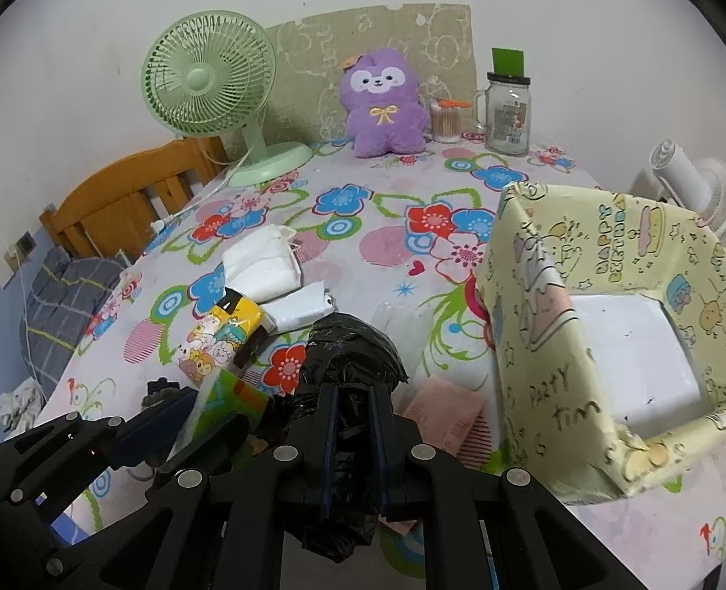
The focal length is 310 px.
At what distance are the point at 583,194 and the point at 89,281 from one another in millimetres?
1113

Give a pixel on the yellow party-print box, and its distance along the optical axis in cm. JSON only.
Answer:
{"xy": [604, 323], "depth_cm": 18.0}

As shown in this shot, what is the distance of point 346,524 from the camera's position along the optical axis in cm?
8.8

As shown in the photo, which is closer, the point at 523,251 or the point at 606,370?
the point at 523,251

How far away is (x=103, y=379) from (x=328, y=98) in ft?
1.980

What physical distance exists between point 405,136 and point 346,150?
127 millimetres

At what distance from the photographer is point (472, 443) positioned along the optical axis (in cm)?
15.3

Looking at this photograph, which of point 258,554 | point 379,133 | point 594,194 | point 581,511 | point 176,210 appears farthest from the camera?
point 176,210

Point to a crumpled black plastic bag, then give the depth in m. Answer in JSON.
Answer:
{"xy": [349, 358], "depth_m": 0.134}

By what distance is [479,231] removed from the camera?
0.290 metres

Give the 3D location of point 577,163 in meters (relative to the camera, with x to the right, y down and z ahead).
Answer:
(0.378, -0.238, 0.409)

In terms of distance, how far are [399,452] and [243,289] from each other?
0.689 ft

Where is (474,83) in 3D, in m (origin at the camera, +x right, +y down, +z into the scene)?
(0.219, -0.415, 0.467)

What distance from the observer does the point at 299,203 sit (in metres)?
0.388

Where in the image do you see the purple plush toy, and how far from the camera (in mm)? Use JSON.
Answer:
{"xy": [384, 104], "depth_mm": 423}

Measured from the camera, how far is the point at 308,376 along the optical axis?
135 millimetres

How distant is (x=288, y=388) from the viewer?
0.646ft

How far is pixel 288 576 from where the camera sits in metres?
0.108

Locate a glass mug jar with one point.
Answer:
(507, 119)

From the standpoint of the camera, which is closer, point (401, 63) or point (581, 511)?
point (581, 511)

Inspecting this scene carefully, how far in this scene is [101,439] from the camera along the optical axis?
3.33 inches
